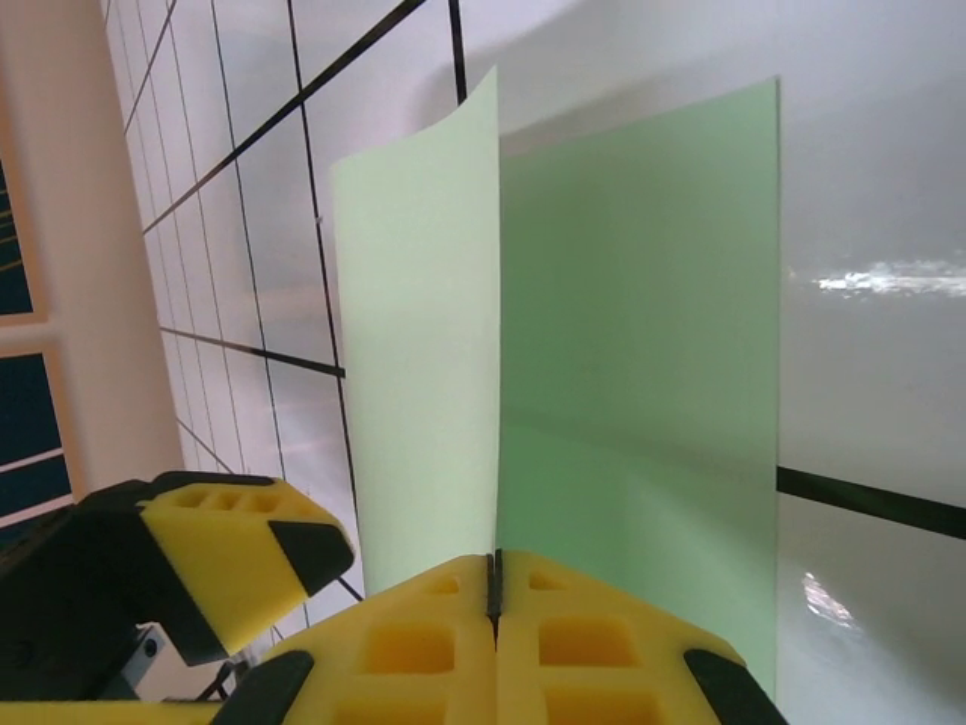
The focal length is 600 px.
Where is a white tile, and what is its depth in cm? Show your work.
Pixel: (273, 166)
Opposite edges: (269, 133), (298, 355)
Span in pixels = √((298 - 269)² + (355 - 133)²) = 224 px
True span ≈ 9.4 cm
Distance = focal length · true span / span in pixels = 600 · 9.4 / 224 = 25.2 cm
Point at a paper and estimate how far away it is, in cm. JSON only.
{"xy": [639, 444], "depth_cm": 11.0}
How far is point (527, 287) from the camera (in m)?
0.128
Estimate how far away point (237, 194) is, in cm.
30.1
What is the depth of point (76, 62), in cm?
61.0
